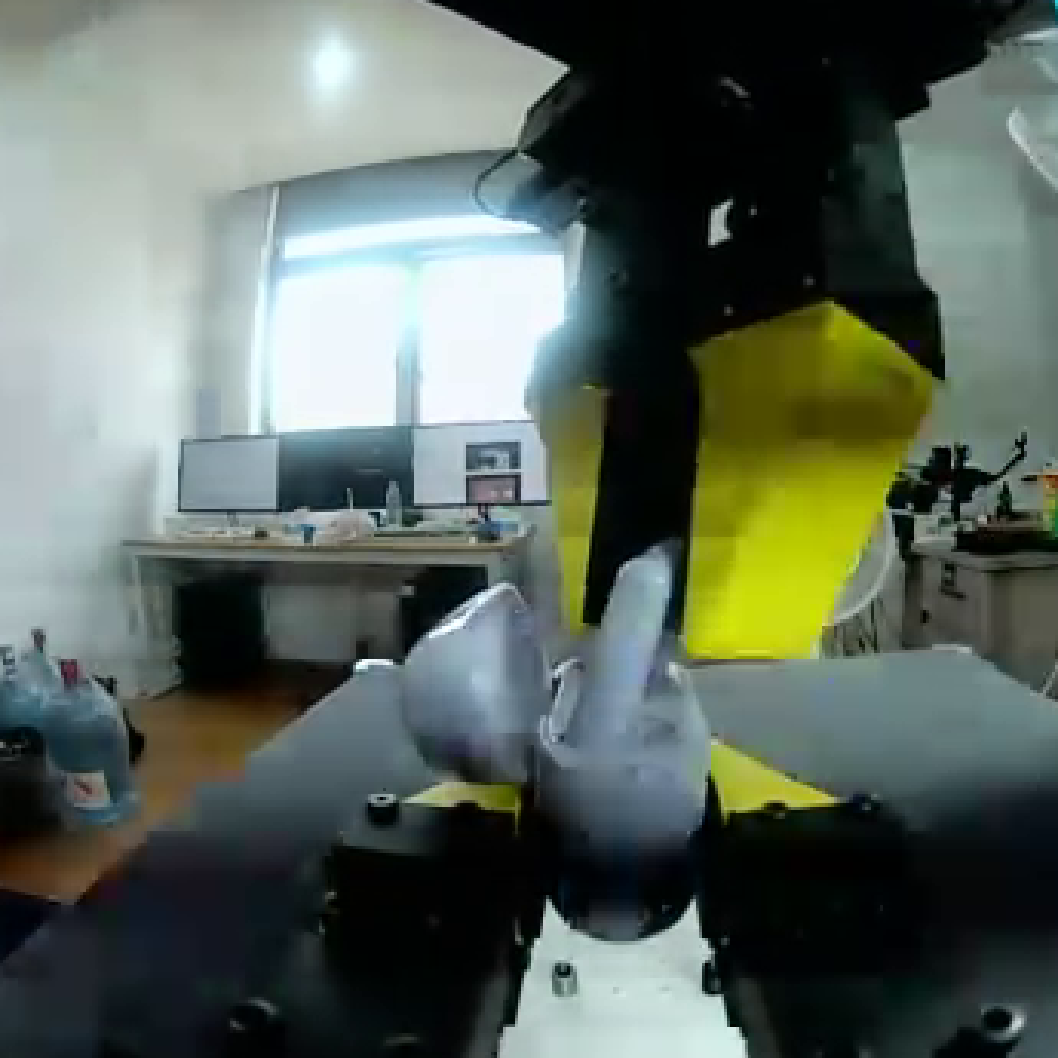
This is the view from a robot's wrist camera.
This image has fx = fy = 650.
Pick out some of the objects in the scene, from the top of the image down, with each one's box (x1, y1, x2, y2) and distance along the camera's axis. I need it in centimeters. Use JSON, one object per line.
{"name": "computer monitor", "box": [414, 420, 549, 509], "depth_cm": 256.1}
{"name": "computer monitor", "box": [276, 426, 414, 512], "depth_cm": 255.7}
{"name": "computer monitor", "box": [178, 435, 279, 512], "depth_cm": 254.1}

